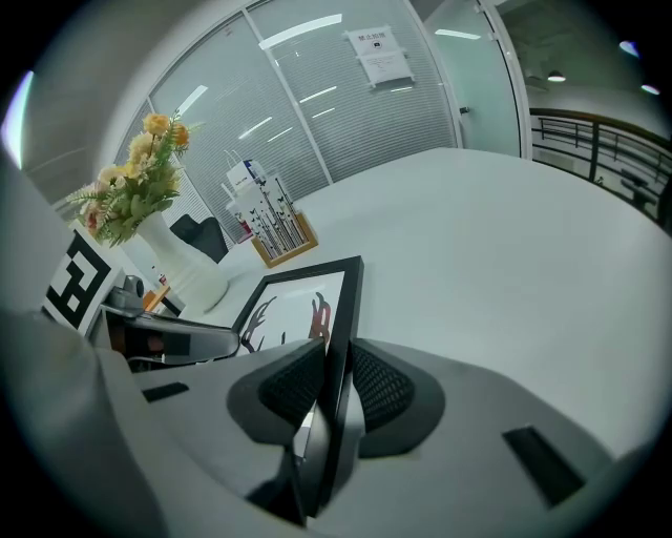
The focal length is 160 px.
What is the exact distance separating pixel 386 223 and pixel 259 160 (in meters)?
1.29

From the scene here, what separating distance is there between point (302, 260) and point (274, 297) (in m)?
0.09

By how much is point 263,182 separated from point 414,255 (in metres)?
0.24

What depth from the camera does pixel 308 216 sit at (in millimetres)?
421

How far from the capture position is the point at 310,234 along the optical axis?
0.25 meters

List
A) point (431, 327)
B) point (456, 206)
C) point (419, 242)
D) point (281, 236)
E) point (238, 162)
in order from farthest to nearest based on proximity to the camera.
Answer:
point (238, 162)
point (281, 236)
point (456, 206)
point (419, 242)
point (431, 327)

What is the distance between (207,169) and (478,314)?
1.75 meters

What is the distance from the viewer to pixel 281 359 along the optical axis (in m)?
0.08

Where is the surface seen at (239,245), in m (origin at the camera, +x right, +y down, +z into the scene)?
(-0.381, -0.079, 0.554)

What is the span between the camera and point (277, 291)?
173 millimetres

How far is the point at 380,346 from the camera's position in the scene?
9.4 centimetres

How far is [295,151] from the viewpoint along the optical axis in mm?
1008

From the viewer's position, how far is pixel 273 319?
147mm

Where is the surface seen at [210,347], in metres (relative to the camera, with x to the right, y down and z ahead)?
(-0.111, 0.071, 0.107)

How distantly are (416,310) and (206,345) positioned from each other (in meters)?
0.17

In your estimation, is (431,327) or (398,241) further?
(398,241)

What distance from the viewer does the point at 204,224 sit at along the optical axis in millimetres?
857

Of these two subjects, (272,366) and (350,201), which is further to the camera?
(350,201)

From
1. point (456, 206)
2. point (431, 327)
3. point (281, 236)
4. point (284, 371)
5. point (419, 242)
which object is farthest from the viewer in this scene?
point (281, 236)

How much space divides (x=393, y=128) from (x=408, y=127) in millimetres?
126

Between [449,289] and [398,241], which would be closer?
[449,289]

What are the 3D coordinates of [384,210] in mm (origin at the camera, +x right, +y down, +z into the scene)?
(79, -94, 258)

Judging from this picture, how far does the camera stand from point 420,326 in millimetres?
99
